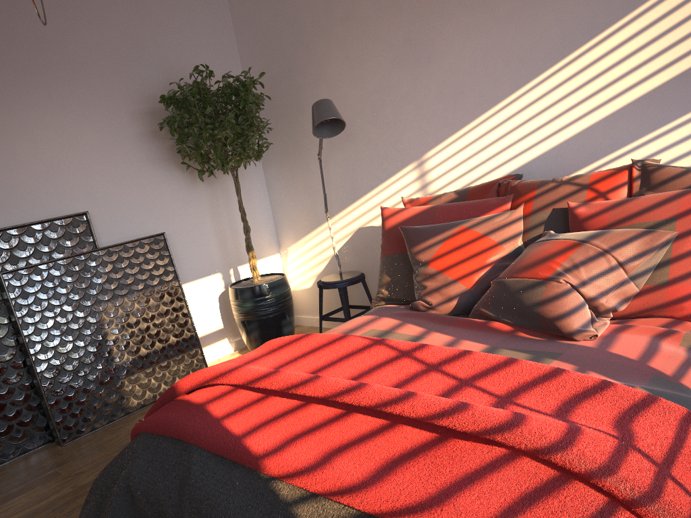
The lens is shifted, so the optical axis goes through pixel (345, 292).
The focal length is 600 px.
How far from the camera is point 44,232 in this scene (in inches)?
136

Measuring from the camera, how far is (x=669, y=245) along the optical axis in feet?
7.32

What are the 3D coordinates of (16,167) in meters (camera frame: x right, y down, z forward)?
(-1.89, -0.71, 3.42)

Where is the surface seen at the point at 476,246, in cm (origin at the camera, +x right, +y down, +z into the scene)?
(61, -21, 278)

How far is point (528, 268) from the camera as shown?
235 cm

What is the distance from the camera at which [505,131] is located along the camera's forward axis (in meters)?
3.29

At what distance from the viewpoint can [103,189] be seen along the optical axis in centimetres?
379

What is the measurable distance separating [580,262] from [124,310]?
2688mm

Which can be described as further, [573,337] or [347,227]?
[347,227]

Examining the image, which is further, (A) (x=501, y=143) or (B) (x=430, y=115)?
(B) (x=430, y=115)

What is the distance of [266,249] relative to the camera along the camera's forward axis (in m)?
4.77

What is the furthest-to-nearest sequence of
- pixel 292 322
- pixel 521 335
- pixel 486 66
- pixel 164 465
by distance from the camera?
pixel 292 322 → pixel 486 66 → pixel 521 335 → pixel 164 465

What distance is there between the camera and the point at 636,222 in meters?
2.38

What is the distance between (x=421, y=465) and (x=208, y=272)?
3.19 meters

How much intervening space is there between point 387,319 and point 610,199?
3.77 feet

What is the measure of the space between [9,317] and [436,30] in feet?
9.47

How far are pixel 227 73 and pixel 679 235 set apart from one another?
2.82m

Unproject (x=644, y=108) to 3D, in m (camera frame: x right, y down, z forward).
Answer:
(1.40, -0.86, 2.80)

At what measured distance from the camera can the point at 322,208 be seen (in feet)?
14.5

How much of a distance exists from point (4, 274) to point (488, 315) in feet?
8.44

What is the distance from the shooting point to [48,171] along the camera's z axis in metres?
3.55

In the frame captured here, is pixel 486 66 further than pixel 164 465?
Yes

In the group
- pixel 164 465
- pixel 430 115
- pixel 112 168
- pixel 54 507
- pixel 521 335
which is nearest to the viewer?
pixel 164 465
